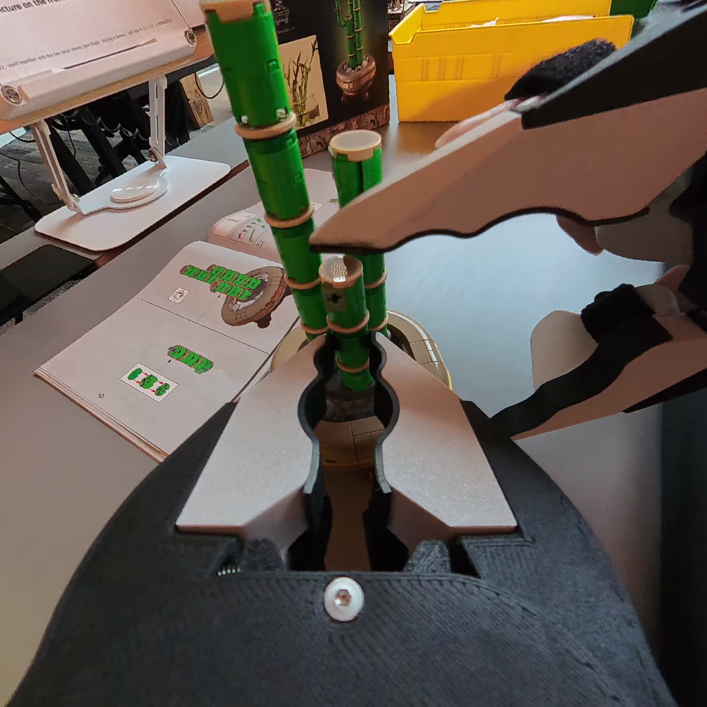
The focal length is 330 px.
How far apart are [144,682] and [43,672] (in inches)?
0.68

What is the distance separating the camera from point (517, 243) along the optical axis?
0.319m

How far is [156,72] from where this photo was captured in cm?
36.3

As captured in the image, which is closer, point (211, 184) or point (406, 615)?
point (406, 615)

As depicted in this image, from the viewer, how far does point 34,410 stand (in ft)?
0.812

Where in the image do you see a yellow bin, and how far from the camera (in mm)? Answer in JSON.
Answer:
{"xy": [506, 56], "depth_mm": 444}

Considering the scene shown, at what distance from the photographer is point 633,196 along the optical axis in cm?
8.7

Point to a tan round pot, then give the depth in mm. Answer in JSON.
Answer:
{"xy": [422, 348], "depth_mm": 183}

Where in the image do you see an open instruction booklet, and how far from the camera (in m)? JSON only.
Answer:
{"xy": [163, 340], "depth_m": 0.281}

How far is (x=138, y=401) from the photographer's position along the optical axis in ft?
0.795

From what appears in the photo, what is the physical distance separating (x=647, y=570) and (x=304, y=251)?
0.210 m

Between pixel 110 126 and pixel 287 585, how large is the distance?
1.991 meters

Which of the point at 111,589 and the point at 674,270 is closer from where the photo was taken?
the point at 111,589

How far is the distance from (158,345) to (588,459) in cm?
31.6

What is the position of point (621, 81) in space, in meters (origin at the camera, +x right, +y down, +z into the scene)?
(0.057, -0.058, 0.074)

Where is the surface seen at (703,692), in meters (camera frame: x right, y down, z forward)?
(0.124, 0.121, 0.113)

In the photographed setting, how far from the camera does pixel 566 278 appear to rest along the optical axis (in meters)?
0.282

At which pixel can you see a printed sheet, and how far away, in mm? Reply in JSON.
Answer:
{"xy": [64, 35], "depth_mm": 301}

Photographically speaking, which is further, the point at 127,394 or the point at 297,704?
the point at 127,394

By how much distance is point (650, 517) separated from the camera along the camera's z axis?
0.164 meters

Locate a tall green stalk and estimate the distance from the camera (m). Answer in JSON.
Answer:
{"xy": [266, 142], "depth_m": 0.097}

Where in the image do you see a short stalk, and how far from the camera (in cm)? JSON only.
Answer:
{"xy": [345, 310], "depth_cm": 12.5}

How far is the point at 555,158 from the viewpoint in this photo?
0.273 ft
